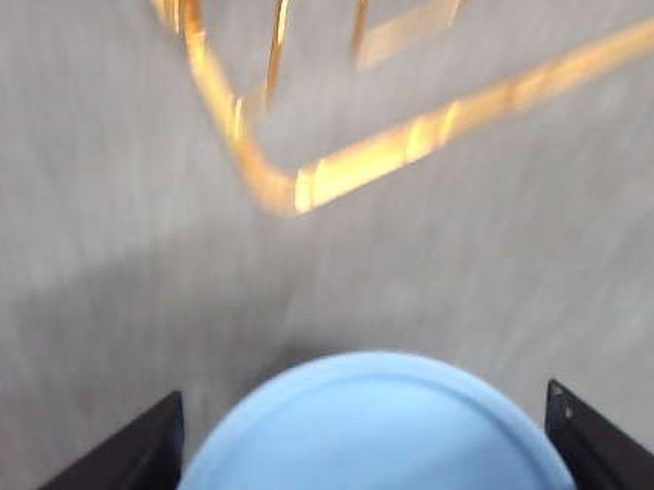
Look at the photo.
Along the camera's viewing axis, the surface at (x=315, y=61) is 25 centimetres out.
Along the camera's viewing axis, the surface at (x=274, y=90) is 25 centimetres out.
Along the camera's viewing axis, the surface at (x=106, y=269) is 22 centimetres out.
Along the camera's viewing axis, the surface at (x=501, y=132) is 25 centimetres out.
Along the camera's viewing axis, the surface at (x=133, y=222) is 23 centimetres out.
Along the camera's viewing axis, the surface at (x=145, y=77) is 24 centimetres out.
